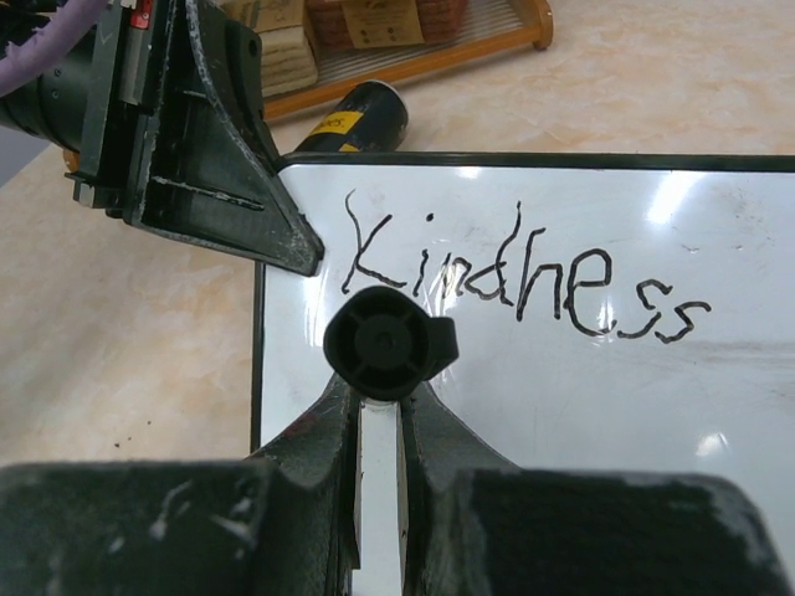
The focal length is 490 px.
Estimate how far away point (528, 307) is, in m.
0.190
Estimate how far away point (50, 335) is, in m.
0.400
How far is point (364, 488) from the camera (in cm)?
22.0
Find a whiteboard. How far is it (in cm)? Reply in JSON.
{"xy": [639, 353], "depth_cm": 17.8}
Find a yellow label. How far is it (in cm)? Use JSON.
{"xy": [379, 24], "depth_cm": 47.3}
